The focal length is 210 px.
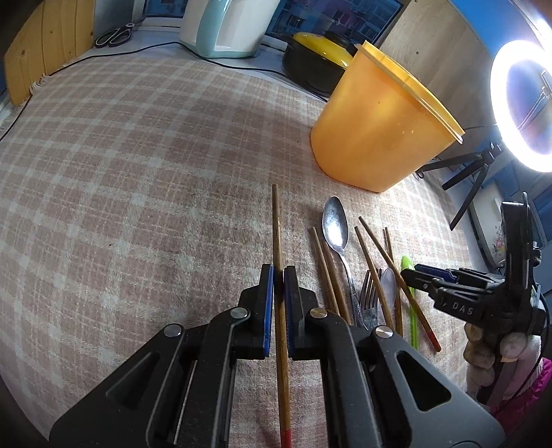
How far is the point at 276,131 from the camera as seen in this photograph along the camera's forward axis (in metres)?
0.235

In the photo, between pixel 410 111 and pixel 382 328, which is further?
pixel 410 111

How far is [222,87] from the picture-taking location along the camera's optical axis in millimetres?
243

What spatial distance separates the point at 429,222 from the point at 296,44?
1.251ft

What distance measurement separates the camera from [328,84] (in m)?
0.315

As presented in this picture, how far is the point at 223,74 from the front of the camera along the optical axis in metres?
0.261

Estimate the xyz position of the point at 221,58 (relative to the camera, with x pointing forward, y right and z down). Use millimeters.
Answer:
(292, -98, -285)

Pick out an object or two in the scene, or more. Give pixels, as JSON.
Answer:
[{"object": "single chopstick", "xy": [276, 224]}]

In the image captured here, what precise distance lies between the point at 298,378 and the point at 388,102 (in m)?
0.223

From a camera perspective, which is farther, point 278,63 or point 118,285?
point 278,63

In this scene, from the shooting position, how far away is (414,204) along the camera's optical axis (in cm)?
29.5

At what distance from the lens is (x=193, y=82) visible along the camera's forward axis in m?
0.228

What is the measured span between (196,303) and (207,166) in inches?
4.47

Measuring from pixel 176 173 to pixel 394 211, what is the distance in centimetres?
26.4

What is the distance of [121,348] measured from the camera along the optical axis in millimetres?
88

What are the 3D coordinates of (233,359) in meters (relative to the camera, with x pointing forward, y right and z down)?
(0.059, -0.015, 0.048)

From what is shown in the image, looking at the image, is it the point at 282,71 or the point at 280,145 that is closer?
the point at 280,145

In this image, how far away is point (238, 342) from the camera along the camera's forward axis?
0.066 meters
